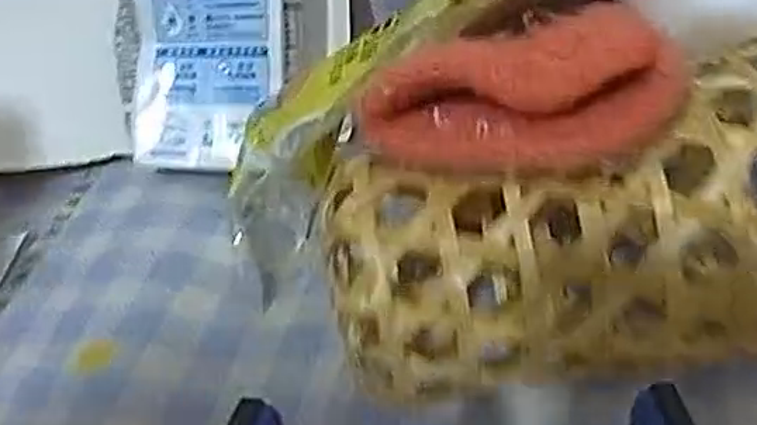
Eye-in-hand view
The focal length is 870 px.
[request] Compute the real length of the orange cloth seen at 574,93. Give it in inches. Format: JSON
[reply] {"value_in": 2.9}
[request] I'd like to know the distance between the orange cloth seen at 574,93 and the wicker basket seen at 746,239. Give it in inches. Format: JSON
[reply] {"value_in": 2.1}
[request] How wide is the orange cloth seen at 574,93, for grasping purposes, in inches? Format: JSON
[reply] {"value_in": 1.2}
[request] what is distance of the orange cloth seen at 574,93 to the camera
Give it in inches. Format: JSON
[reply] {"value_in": 7.2}
